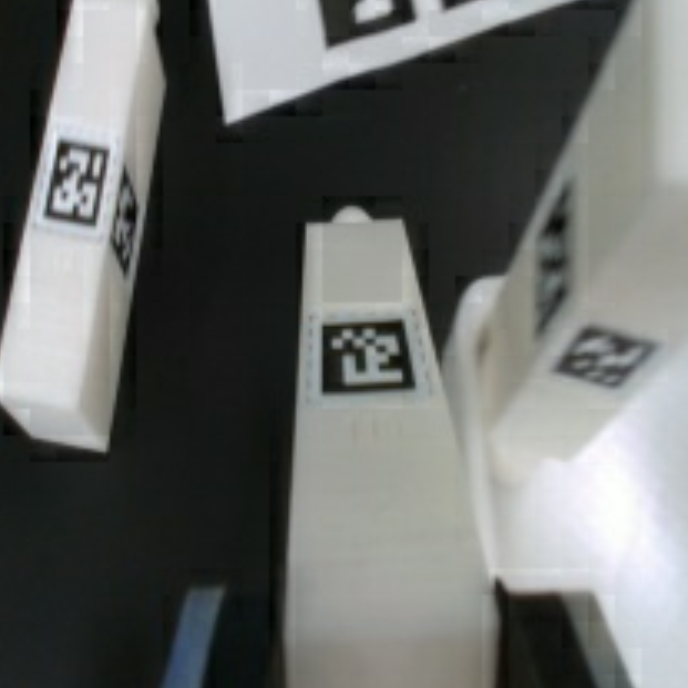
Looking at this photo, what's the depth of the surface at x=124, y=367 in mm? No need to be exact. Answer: 216
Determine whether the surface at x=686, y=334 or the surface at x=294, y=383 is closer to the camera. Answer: surface at x=686, y=334
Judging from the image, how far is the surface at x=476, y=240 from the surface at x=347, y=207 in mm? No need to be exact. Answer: 60
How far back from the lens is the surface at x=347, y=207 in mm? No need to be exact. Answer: 236
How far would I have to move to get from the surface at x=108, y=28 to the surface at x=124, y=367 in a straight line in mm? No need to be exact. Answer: 77
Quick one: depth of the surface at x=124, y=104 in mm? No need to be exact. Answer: 206
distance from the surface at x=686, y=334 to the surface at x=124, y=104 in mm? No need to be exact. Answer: 193
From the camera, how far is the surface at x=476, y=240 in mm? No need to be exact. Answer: 239
